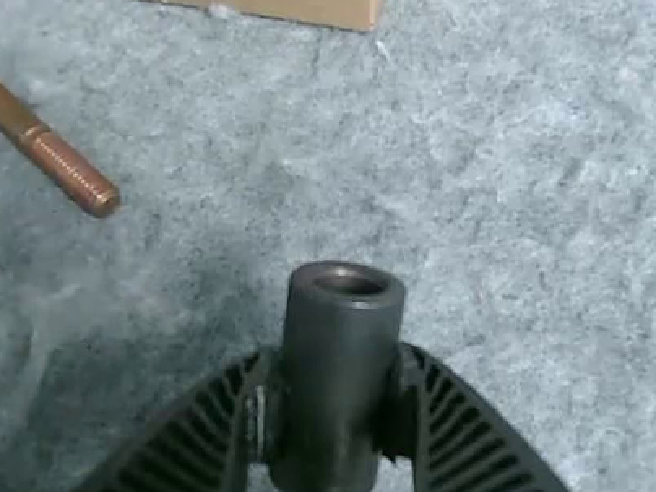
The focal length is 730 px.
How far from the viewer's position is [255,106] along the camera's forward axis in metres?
0.209

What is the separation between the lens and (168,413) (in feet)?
0.349

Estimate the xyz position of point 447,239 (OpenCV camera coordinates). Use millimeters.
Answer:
(31, -2, 186)

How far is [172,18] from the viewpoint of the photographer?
0.226 metres

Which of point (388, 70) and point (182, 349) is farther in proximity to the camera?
point (388, 70)

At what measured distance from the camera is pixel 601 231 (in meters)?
0.185

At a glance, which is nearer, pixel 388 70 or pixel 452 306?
pixel 452 306

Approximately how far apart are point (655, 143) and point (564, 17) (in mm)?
50

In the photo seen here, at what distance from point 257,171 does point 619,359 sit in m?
0.103

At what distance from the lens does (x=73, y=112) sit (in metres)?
0.211

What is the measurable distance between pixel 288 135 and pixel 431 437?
119 mm

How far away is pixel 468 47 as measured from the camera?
214 millimetres

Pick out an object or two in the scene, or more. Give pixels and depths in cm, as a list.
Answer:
- black sleeve (338, 358): 11.5 cm

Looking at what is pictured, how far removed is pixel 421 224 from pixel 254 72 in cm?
7.0

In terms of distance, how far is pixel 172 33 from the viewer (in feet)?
0.732

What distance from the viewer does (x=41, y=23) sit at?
228mm

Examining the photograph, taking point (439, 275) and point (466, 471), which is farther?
point (439, 275)

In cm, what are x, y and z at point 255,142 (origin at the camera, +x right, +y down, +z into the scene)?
(-2.0, -2.9, 20.3)
